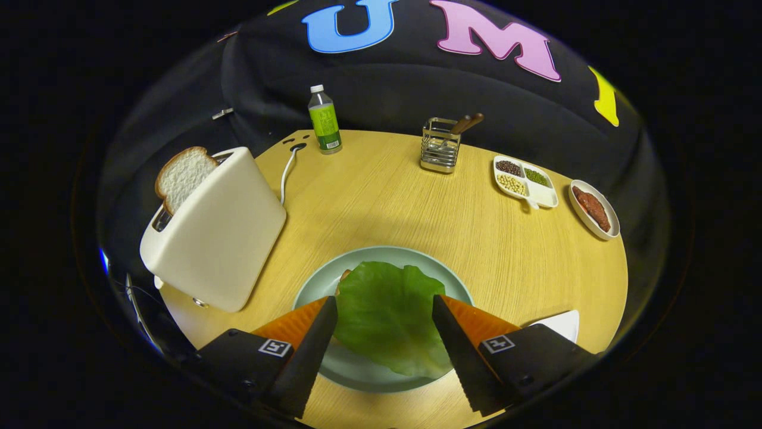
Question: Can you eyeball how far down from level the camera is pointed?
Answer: 49 degrees.

